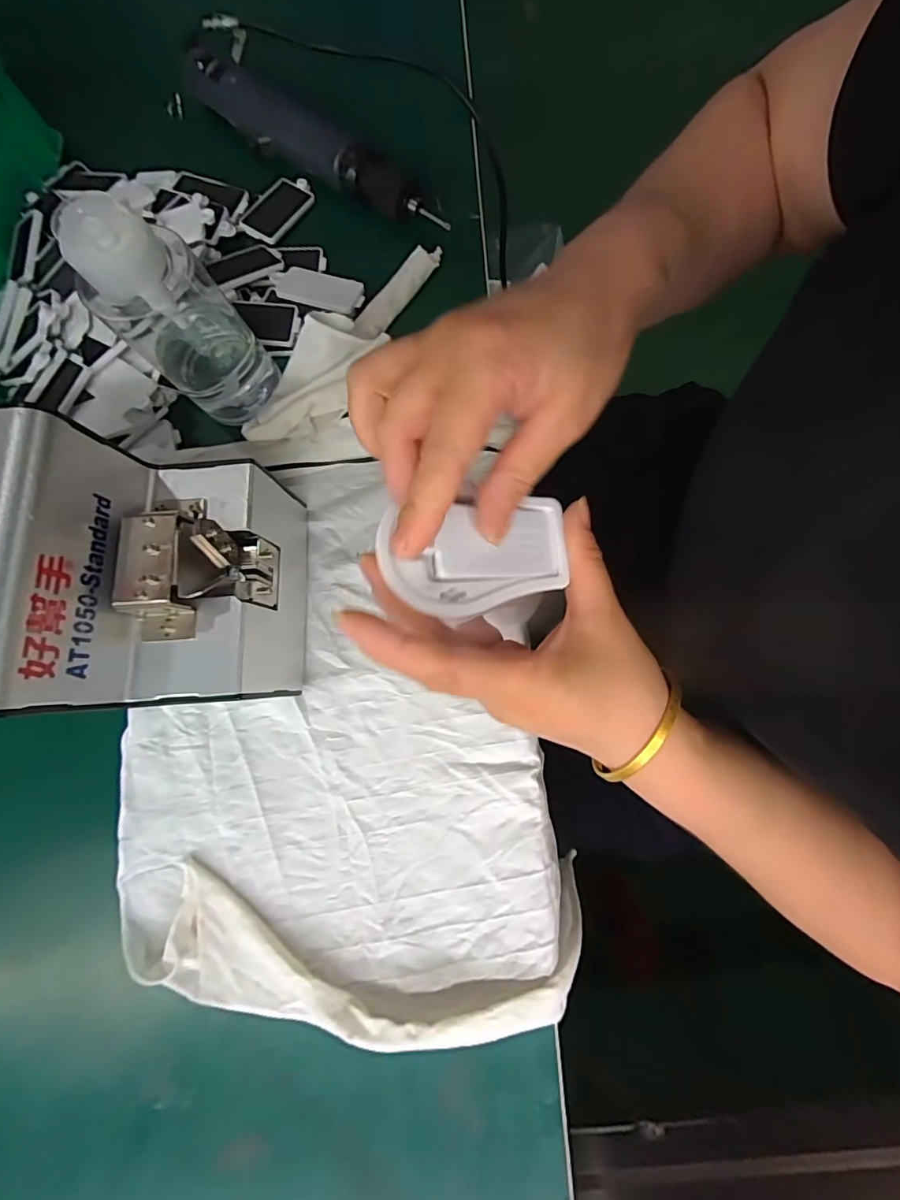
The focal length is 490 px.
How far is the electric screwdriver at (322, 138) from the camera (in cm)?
39.5
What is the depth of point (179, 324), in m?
0.259
